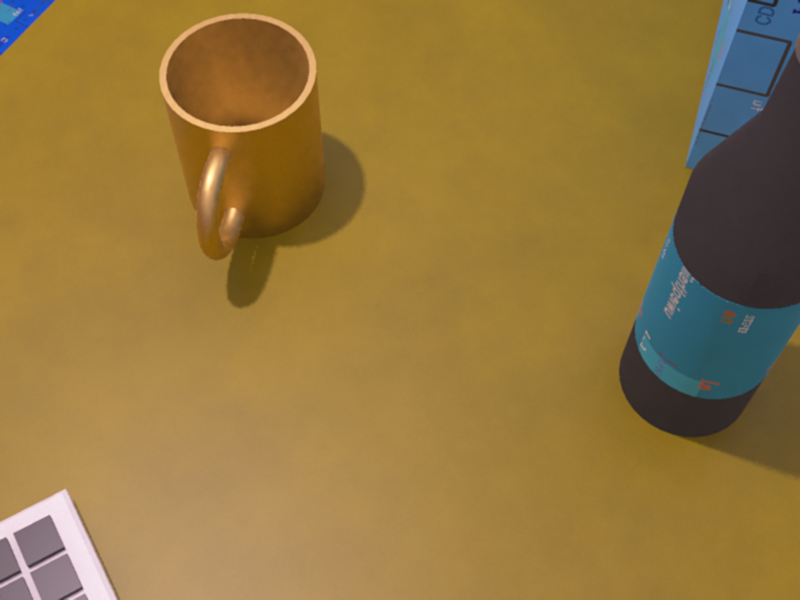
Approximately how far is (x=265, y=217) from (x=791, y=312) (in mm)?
250

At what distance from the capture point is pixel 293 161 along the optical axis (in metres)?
0.52

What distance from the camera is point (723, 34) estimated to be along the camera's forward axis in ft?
1.85

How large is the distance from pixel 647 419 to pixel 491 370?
7.4 centimetres

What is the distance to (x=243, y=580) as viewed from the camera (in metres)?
0.47

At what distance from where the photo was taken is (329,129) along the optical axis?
1.935ft

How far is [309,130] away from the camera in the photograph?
51.2 centimetres

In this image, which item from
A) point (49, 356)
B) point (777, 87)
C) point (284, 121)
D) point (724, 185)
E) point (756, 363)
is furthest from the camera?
point (49, 356)

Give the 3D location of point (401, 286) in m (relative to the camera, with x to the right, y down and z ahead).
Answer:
(0.001, -0.007, 0.541)

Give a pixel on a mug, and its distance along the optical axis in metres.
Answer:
(251, 159), 0.500 metres

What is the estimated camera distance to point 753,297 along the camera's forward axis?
0.40 metres

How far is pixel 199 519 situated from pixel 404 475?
9.0cm

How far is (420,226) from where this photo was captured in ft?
1.83

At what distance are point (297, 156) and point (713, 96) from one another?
198 millimetres

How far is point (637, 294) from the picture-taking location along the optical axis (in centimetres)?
54.0

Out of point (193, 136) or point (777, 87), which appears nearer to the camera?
point (777, 87)

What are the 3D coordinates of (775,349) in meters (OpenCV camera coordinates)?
(0.147, 0.019, 0.438)
